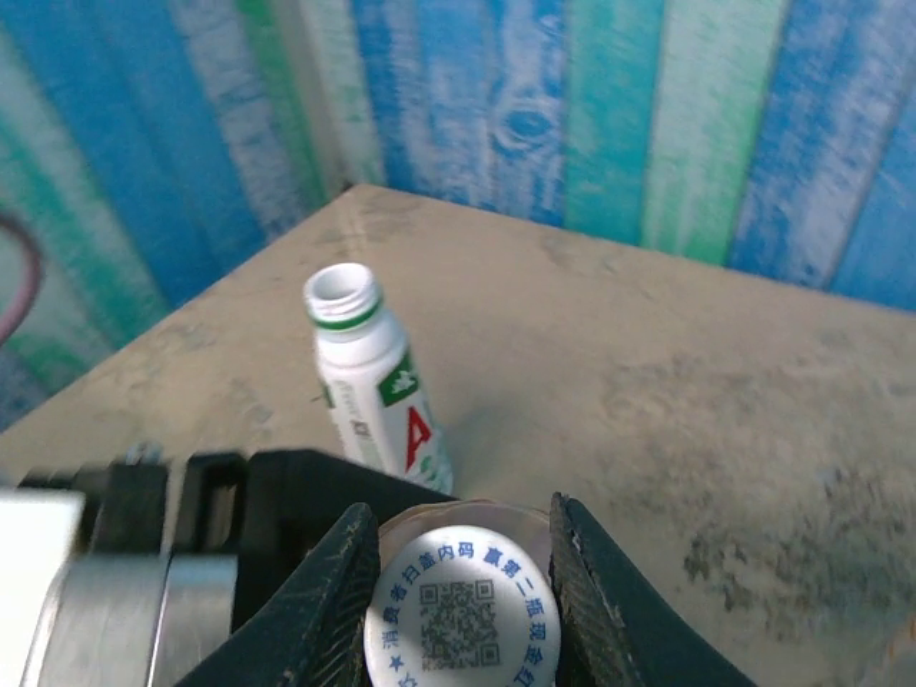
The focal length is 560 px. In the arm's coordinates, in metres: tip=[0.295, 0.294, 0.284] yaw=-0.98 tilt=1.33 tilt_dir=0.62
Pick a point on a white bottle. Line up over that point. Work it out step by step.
White bottle: at (390, 432)
Where the gripper would land: below the picture
Offset right in the picture ≈ -0.068 m
Offset up in the picture ≈ 0.162 m
Picture right, in the arm's axes = (cos(yaw), sin(yaw)) = (cos(-0.98), sin(-0.98)) = (0.557, -0.830)
Picture up, in the arm's axes = (-sin(yaw), cos(yaw)) = (0.830, 0.557)
Move = offset right × picture right + offset up × picture up = -0.068 × (0.557, -0.830) + 0.162 × (0.830, 0.557) = (0.097, 0.147) m
Target = tip + move = (0.295, 0.294) + (0.097, 0.147) = (0.392, 0.441) m
Length of the move = √(0.097² + 0.147²) = 0.176 m
Lined up before moving (within 0.02 m)? 0.176 ≥ 0.02, so no
